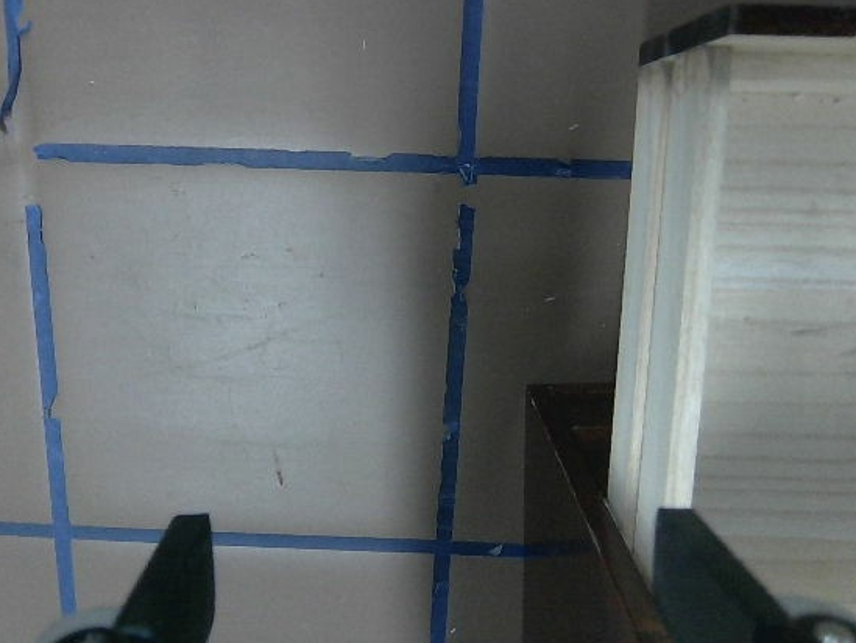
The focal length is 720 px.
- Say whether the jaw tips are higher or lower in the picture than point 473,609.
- higher
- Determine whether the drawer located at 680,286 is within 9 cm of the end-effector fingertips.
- nope
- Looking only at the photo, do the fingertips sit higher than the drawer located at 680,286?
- nope
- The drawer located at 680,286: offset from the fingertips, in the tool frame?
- right by 8.9 cm; up by 4.3 cm; forward by 8.6 cm
